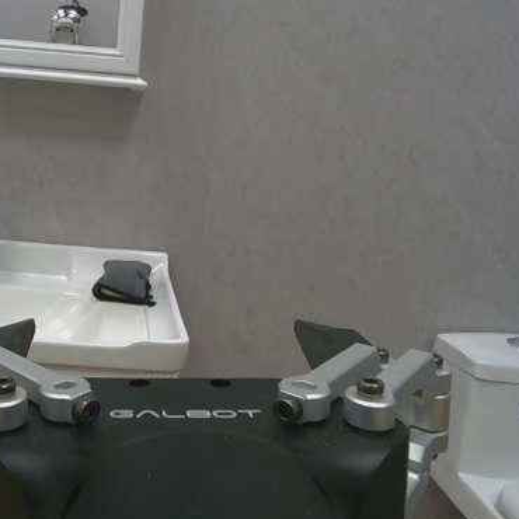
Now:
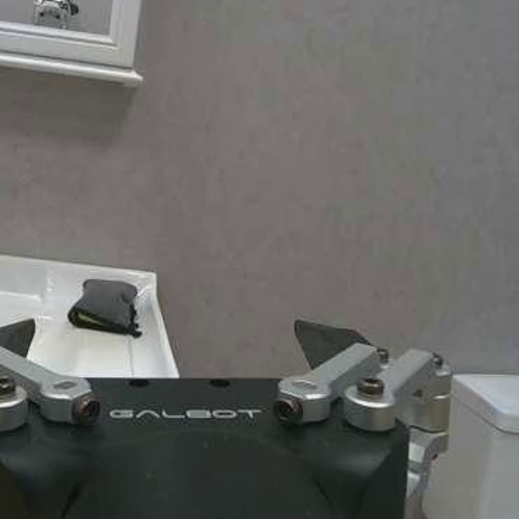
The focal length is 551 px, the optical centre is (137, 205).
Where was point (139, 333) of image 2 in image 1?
[154, 303]
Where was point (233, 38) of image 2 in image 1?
[226, 43]
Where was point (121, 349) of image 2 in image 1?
[139, 319]
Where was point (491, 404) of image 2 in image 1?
[468, 357]
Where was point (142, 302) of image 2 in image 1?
[155, 278]
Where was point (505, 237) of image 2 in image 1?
[481, 209]
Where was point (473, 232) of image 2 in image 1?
[451, 206]
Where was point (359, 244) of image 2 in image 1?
[348, 221]
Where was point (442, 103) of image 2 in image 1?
[417, 91]
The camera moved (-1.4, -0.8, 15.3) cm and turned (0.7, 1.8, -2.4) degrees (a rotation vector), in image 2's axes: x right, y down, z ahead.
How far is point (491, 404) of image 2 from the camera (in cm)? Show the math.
Match in image 1: (468, 357)
Lens distortion: too large to triangulate
Estimated depth ≈ 104.0 cm
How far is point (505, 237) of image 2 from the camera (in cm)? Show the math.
Match in image 1: (481, 209)
Lens distortion: too large to triangulate
Estimated depth ≈ 114.8 cm
